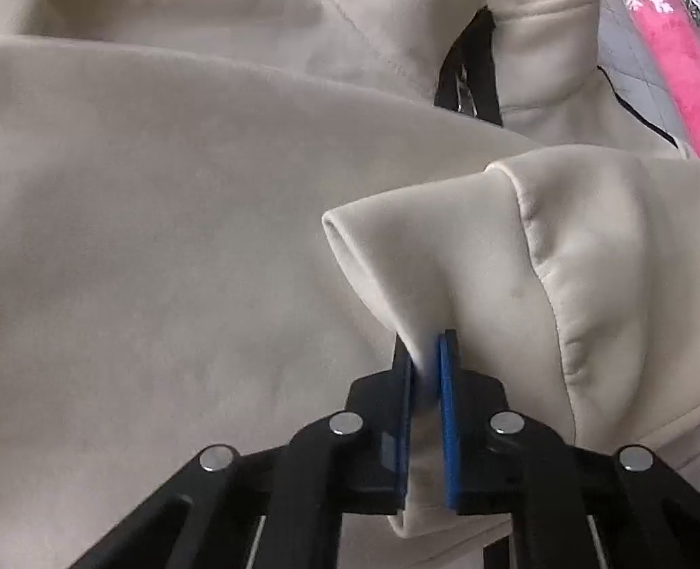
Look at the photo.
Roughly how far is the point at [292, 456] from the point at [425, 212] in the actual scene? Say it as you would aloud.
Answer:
nine centimetres
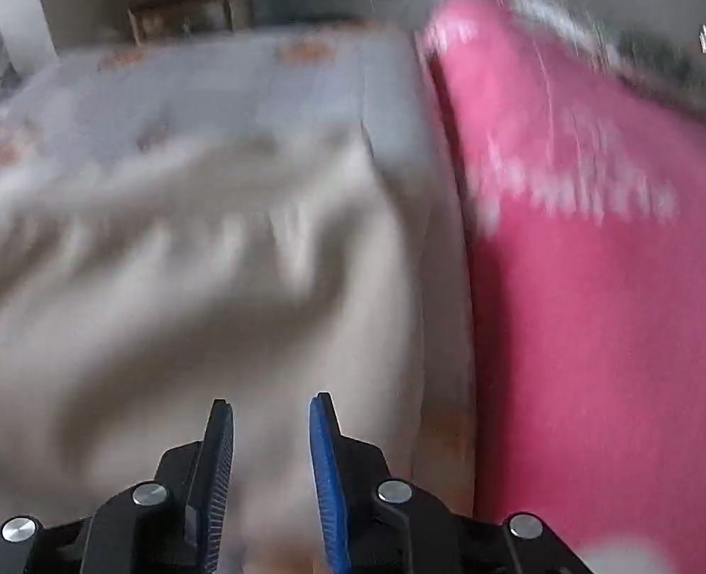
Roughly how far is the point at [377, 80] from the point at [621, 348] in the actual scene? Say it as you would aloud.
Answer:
thirty-five centimetres
